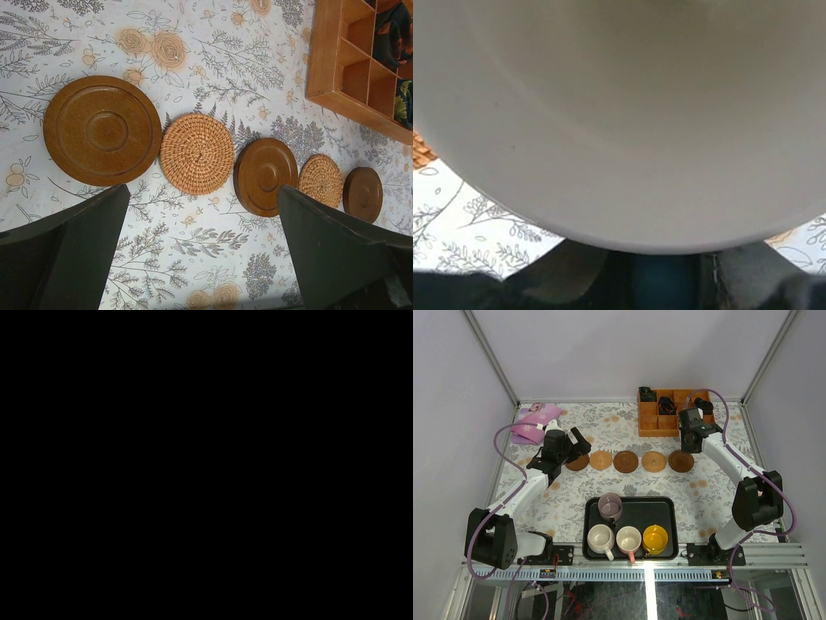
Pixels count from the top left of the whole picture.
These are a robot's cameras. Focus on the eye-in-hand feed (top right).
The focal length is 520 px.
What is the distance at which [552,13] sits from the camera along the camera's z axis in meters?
0.108

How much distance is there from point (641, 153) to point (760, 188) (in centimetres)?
2.2

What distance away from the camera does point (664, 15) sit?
13.2cm

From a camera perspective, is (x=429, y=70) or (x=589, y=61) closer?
(x=429, y=70)

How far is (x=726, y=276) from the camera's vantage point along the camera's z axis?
0.076 m

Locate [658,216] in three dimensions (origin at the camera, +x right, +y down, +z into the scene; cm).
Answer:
(0.6, 0.9, 8.2)

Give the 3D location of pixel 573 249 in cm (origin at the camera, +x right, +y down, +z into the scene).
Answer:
(-0.8, 1.6, 9.2)

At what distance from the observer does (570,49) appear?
0.353 ft

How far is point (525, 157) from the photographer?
85 millimetres

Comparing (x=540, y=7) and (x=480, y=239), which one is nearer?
(x=540, y=7)

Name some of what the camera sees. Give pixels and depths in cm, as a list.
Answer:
- white cup [663, 22]: 12.9 cm

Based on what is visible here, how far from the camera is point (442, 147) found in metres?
0.080

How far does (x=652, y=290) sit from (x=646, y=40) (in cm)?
5.7

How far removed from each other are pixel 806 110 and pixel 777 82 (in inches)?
0.45

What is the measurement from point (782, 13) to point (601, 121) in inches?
1.75

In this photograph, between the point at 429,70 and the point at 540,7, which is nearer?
the point at 429,70

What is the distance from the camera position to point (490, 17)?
0.092 metres

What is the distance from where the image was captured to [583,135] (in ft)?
0.304
